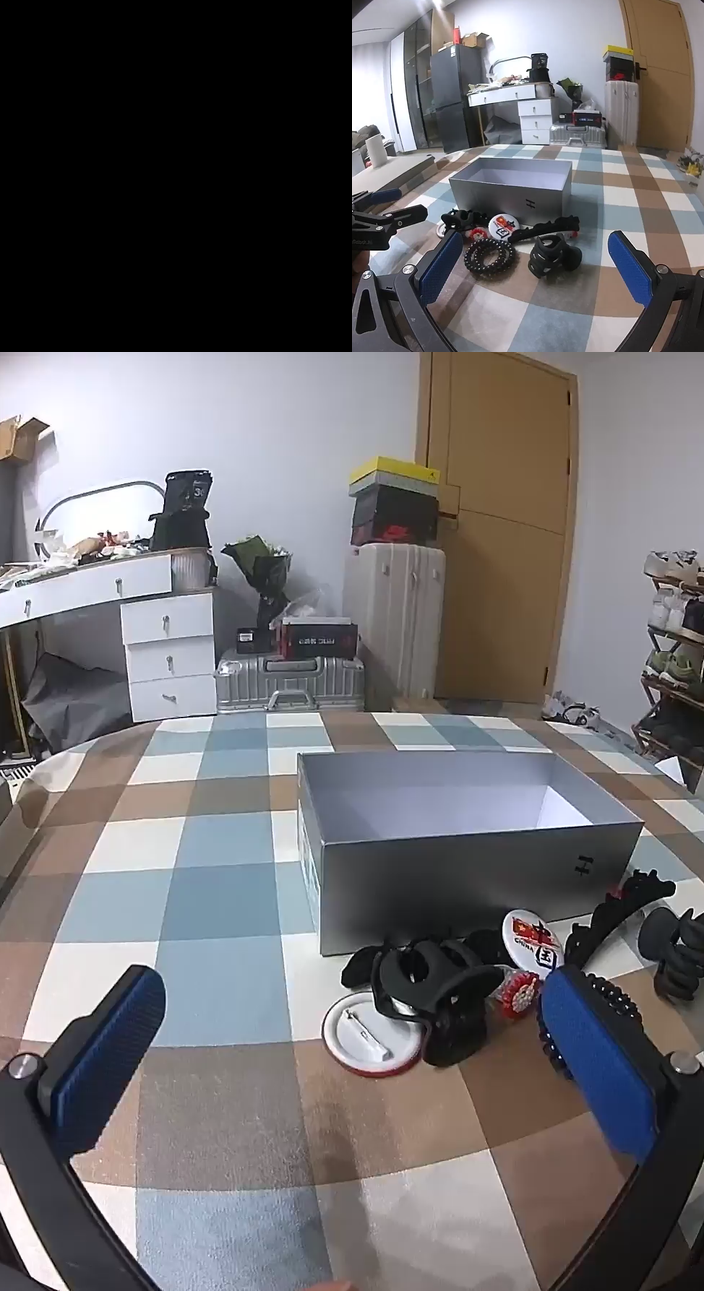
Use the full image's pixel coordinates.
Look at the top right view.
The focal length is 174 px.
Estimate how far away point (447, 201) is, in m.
0.313
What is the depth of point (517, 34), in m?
1.567
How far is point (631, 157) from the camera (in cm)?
45.1
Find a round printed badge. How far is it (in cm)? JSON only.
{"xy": [502, 227], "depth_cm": 22.6}
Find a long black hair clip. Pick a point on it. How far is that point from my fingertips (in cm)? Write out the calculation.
Where the fingertips would meet: at (538, 229), depth ≈ 12.9 cm
Long black hair clip: at (545, 228), depth ≈ 20.8 cm
Forward = object depth − fingertip depth = 20.8 − 12.9 = 7.9 cm
Right of the fingertips ≈ 1.0 cm
Down from the fingertips ≈ 2.1 cm
Total distance = √(forward² + right² + down²) = √(7.9² + 1.0² + 2.1²) = 8.2 cm
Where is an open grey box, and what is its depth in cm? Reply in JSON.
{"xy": [511, 194], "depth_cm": 22.6}
